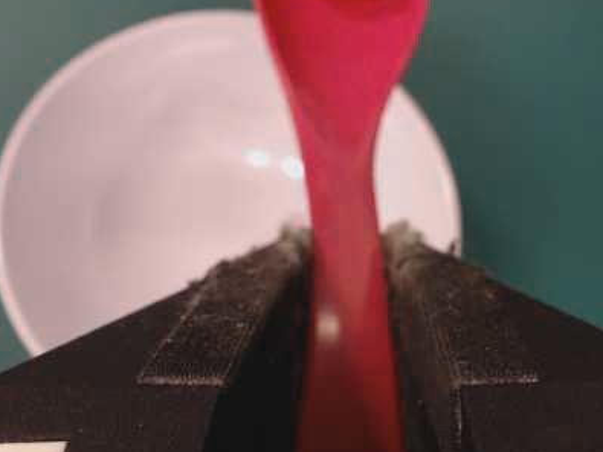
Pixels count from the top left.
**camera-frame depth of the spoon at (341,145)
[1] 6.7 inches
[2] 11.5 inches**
1

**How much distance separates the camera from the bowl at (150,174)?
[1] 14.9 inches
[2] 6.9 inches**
1

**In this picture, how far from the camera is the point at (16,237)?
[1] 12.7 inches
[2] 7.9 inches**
1

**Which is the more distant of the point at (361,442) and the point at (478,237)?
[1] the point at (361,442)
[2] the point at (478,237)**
2

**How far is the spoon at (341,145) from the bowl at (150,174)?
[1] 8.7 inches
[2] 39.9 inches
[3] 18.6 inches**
1

